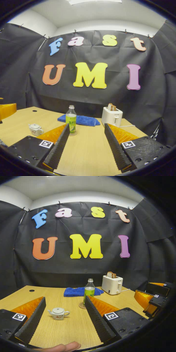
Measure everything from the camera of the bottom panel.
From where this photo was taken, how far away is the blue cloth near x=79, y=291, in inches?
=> The camera is 23.2 in from the blue cloth near x=79, y=291.
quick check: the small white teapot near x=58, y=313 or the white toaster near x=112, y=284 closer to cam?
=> Pretty sure it's the small white teapot.
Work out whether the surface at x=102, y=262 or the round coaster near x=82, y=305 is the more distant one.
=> That's the surface at x=102, y=262.
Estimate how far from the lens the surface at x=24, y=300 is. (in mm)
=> The camera is 344 mm from the surface at x=24, y=300.
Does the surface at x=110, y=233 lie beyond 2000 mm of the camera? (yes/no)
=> No.
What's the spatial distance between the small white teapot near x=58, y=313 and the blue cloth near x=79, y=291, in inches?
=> Around 13.7 in.
